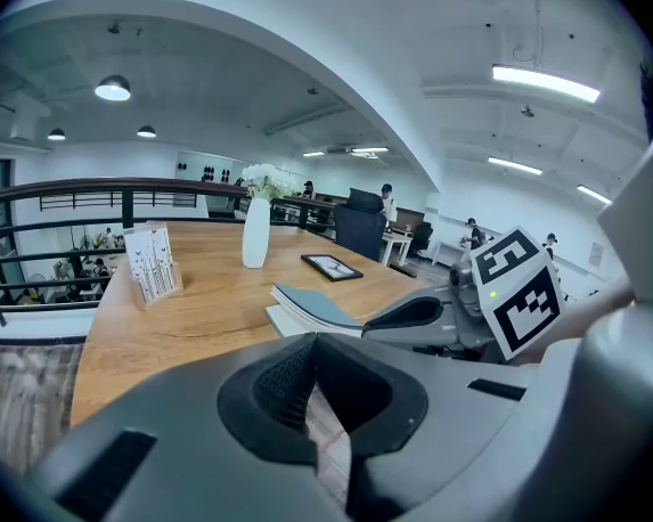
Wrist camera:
depth from camera for the surface at (344, 174) 568 centimetres, roughly.
Which one is farther, camera-wise: the surface at (271, 242) or the surface at (340, 91)? The surface at (340, 91).
Find the depth of the surface at (274, 105). Looks like 332 centimetres.
delta depth the surface at (365, 115) vs the surface at (218, 360)? About 160 centimetres further away.
Tell me the distance from the viewpoint to the surface at (364, 316). About 40 centimetres.
